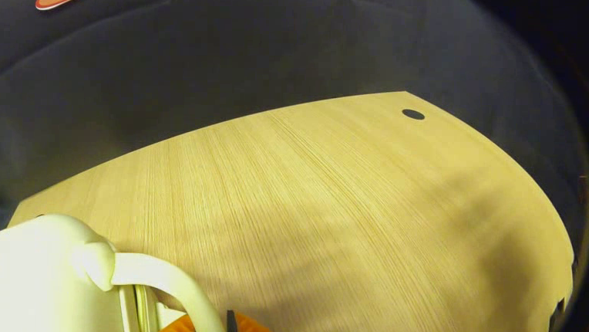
How far is the spot at pixel (48, 100) located from the suitcase handle at pixel (177, 286)? Measure in inches.
Answer: 16.7
Measure the spot at pixel (72, 248) to the spot at pixel (153, 63), straight line. Measure in inches.
Answer: 13.4
How far back from the lens is the spot at pixel (365, 279)? Measure in inches.
Answer: 8.8
What is the distance between the camera and the suitcase handle at pixel (177, 286)? Measure in inches.
Answer: 4.4
Compute the depth of the tabletop at pixel (343, 240) in camera coordinates. Measure in inches.
Answer: 10.4
